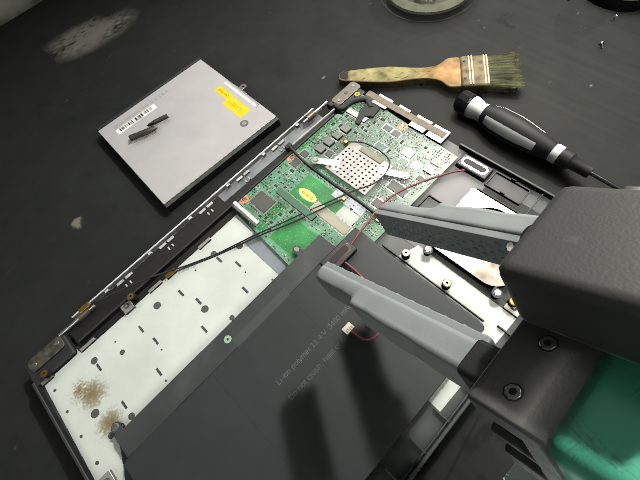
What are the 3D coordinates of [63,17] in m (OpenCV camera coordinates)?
(-0.332, -0.288, 0.489)

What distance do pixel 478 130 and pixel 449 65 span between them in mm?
74

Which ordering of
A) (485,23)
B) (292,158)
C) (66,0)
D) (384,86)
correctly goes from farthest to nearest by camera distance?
(66,0), (485,23), (384,86), (292,158)

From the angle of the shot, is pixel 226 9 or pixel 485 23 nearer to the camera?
pixel 485 23

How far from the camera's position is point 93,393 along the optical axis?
0.842 ft

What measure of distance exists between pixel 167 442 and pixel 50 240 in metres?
0.214

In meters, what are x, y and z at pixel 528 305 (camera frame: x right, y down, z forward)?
(0.050, 0.016, 0.091)

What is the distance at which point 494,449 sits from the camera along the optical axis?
22.0cm

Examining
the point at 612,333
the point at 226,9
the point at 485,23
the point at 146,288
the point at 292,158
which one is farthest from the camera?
the point at 226,9

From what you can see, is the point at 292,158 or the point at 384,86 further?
the point at 384,86

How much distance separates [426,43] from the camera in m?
0.377

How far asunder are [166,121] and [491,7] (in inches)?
13.71

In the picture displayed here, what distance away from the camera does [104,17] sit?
1.562 feet

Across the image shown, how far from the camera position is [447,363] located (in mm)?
116

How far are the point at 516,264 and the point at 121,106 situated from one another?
0.426m

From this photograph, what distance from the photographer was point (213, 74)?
38.5 cm

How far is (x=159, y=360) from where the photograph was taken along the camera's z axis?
261mm

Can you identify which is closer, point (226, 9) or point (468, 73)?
point (468, 73)

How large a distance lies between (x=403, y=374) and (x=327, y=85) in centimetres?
27.5

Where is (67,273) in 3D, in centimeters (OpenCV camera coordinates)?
(-21.0, 2.8, 31.3)

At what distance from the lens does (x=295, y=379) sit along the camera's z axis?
0.778ft

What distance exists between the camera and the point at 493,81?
332 millimetres

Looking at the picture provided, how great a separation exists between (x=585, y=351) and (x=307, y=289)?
190 millimetres
